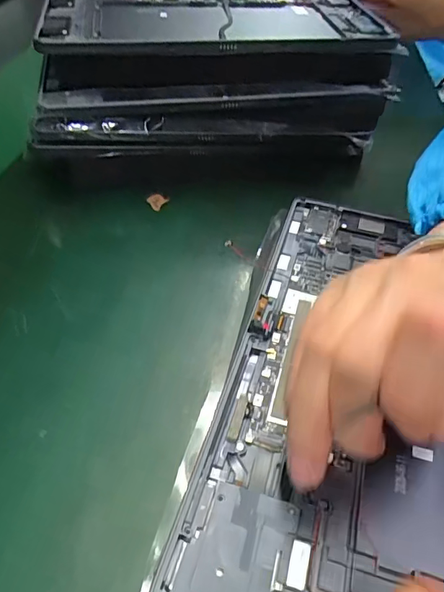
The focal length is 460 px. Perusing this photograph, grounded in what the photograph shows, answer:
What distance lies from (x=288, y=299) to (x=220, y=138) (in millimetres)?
158

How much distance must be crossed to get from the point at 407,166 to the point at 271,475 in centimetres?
49.2

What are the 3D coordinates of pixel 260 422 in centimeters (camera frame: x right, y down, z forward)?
(1.7, 5.4, 19.7)

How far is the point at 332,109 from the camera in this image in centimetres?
34.0

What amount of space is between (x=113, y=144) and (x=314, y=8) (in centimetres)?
20.8

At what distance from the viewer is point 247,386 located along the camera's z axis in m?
0.21

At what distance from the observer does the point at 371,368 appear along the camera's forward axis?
0.13 meters

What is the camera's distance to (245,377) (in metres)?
0.21

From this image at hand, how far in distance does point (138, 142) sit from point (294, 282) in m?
0.17

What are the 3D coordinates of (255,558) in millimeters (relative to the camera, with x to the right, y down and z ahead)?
(11, 90, 159)

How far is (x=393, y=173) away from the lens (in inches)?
22.42

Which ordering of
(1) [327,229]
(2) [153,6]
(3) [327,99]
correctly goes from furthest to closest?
1. (2) [153,6]
2. (3) [327,99]
3. (1) [327,229]

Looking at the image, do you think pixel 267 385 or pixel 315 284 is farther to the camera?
pixel 315 284

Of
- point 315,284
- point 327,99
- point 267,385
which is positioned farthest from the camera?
point 327,99

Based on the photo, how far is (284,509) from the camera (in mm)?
170

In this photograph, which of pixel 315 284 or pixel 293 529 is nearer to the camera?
pixel 293 529

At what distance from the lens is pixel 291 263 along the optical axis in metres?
0.28

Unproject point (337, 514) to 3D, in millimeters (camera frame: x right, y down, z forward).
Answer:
(43, 81, 172)

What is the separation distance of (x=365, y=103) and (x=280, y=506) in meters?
0.29

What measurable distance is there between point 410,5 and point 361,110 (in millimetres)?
245

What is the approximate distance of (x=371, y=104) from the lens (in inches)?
13.34

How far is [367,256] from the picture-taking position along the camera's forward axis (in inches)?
11.19

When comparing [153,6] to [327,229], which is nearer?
[327,229]
